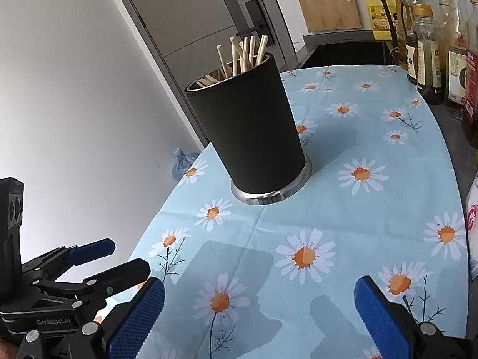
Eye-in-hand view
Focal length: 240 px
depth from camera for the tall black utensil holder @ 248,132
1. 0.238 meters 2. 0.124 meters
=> 1
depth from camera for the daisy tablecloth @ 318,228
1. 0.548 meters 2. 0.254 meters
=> 2
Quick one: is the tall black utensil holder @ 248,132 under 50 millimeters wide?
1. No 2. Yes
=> 1
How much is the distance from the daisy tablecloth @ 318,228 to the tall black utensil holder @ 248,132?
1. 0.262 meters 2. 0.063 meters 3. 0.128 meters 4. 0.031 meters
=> 3
